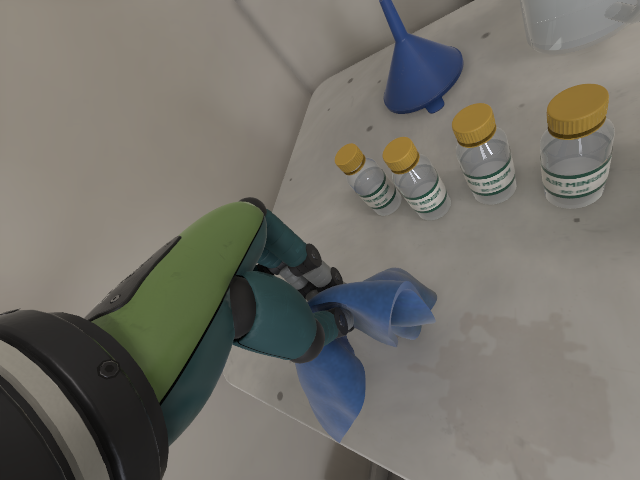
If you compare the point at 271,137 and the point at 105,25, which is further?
the point at 271,137

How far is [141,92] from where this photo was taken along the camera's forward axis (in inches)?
15.49

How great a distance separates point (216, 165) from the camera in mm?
477

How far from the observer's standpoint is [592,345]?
192mm

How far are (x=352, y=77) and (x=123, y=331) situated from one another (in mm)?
588

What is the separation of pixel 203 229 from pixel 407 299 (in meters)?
0.120

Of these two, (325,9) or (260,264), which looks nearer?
(260,264)

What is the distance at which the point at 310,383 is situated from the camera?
0.188 meters

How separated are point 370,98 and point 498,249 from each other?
341mm

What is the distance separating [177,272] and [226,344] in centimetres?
2.7

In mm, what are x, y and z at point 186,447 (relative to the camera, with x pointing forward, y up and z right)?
(422, -315, -203)

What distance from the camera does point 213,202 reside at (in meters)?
0.470

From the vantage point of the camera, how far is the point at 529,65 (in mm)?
313

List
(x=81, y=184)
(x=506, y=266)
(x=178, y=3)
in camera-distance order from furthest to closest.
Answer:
(x=178, y=3) > (x=81, y=184) > (x=506, y=266)

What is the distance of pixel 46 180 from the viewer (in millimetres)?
316

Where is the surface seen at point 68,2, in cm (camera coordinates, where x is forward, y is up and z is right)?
(33.7, 28.8, -30.5)

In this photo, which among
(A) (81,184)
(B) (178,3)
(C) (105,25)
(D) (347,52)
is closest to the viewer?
(A) (81,184)

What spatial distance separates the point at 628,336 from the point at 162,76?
0.586 metres

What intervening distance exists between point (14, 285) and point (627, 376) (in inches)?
21.09

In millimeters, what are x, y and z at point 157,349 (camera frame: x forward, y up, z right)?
(68, -27, -40)

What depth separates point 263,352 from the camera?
107mm

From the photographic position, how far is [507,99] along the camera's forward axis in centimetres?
31.2

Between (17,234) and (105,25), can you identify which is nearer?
(17,234)
